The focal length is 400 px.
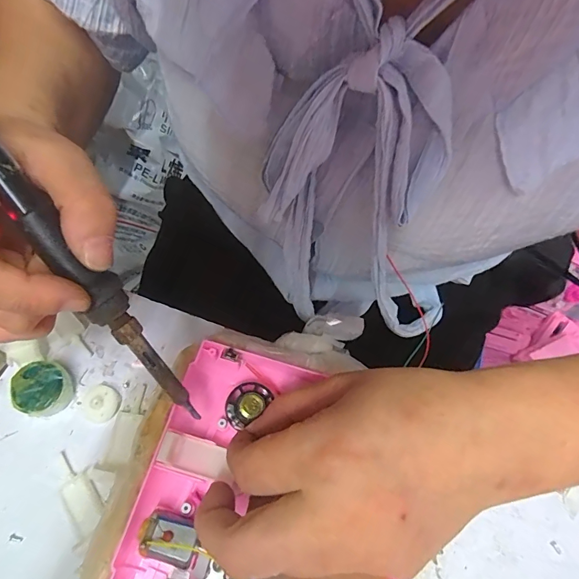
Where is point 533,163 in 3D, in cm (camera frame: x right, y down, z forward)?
(11.4, -5.9, 19.9)

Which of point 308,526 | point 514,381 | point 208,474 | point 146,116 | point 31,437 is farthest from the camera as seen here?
point 146,116

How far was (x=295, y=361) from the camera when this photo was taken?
0.24 metres

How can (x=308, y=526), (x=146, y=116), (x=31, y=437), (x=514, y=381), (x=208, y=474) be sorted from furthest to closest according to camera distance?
(x=146, y=116), (x=31, y=437), (x=208, y=474), (x=514, y=381), (x=308, y=526)

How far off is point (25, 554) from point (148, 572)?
0.263ft

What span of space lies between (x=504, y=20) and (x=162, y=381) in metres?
0.21

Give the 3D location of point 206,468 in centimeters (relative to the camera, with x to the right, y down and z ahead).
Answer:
(-4.4, 9.5, 20.3)

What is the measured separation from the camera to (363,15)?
168 mm

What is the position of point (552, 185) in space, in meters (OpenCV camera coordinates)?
(0.132, -0.052, 0.214)

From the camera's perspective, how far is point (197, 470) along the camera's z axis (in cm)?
20.2

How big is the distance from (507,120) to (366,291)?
165 millimetres

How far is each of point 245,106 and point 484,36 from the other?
0.10m

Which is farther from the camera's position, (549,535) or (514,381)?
(549,535)

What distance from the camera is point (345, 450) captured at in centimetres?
14.6

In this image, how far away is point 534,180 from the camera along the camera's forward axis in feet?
0.67

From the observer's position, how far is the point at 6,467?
0.22 meters

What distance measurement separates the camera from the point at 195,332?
28.1 cm

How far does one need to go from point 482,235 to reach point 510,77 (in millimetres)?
86

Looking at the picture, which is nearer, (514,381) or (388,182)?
(514,381)

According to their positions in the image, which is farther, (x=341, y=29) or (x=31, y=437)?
(x=31, y=437)

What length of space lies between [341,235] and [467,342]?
0.23 m

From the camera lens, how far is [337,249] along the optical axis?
270 mm

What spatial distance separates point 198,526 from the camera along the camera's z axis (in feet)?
0.52
